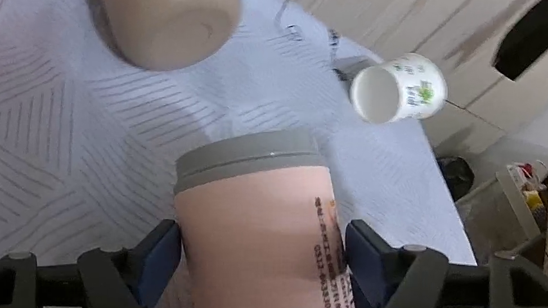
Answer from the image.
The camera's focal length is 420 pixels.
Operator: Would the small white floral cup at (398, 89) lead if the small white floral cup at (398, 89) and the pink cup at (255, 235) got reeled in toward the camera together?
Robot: No
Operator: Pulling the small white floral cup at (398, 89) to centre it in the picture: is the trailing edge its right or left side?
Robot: Right
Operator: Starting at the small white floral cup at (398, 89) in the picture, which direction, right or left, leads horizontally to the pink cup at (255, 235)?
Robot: Left
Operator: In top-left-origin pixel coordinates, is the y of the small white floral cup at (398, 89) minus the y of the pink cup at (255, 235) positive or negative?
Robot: Negative
